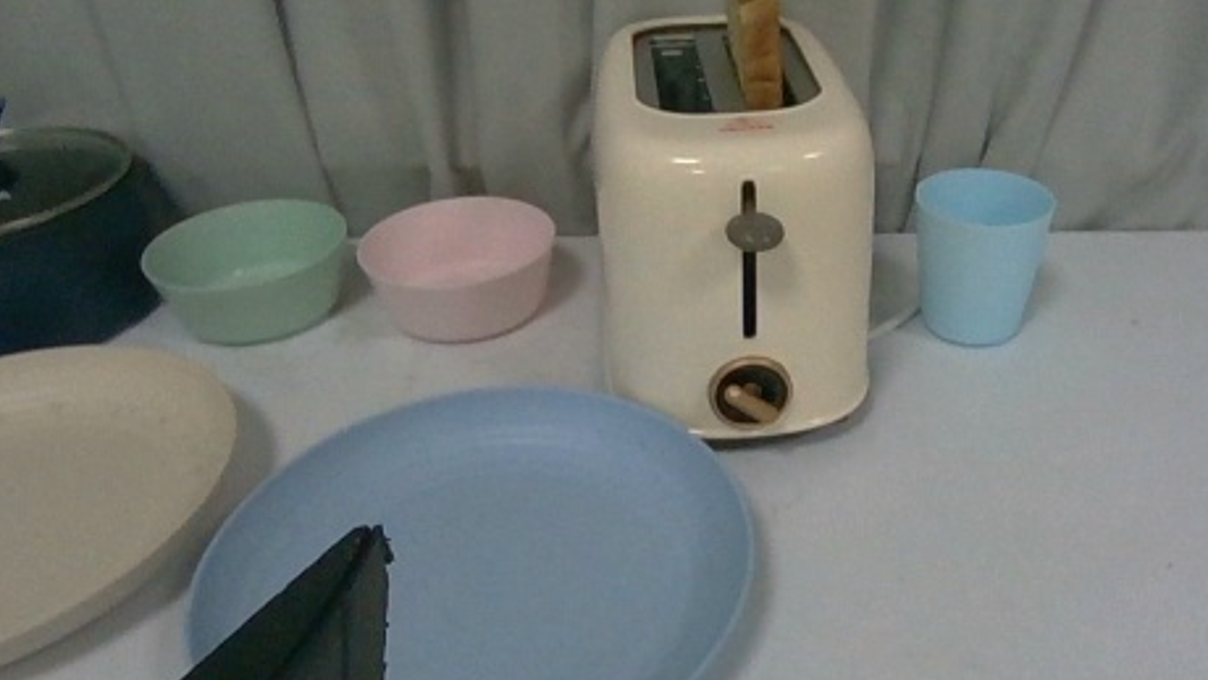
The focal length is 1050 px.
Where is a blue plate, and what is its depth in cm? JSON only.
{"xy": [571, 536], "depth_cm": 47.0}
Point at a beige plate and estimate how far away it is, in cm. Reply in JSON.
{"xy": [22, 484], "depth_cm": 50.7}
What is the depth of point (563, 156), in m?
0.680
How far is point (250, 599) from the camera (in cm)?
42.9
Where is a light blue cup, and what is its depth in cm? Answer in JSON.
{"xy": [967, 221], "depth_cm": 55.8}
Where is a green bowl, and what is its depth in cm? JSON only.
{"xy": [245, 245], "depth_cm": 67.5}
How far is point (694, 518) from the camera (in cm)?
46.7
